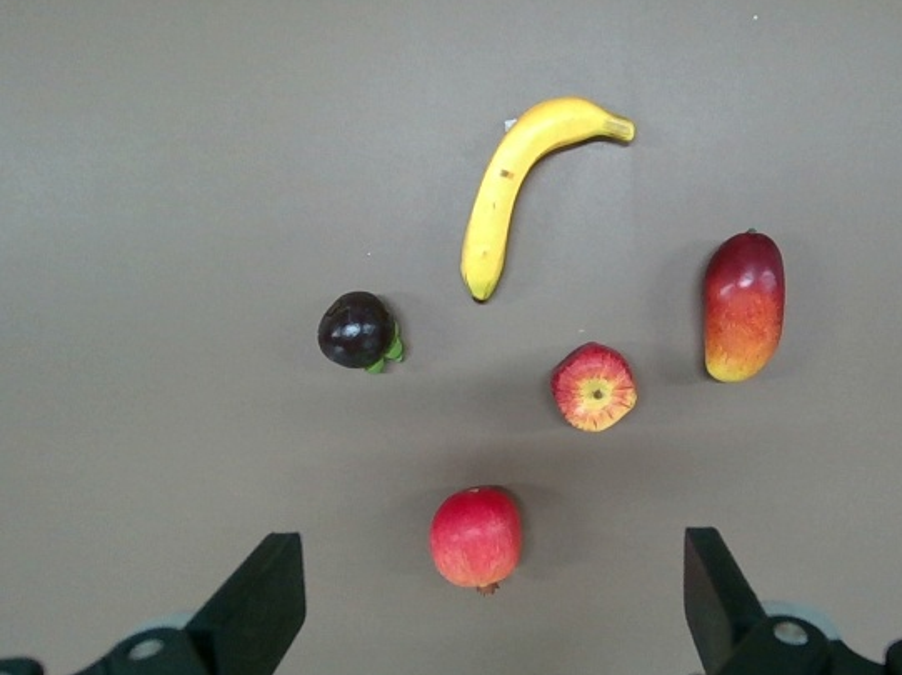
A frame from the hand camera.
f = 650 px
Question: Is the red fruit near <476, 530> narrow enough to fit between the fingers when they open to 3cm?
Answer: no

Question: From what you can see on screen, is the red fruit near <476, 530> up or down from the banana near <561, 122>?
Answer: down

